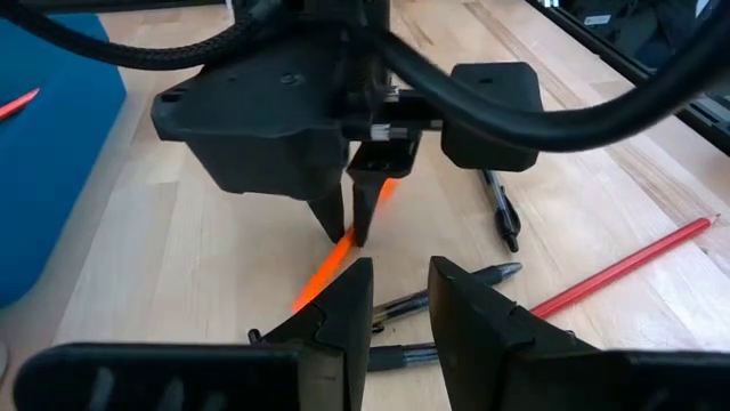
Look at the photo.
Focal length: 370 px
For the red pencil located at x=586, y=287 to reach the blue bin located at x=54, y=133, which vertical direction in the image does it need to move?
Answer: up
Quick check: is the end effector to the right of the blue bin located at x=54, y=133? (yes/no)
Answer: Yes.
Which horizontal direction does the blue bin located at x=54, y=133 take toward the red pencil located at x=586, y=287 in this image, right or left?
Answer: right
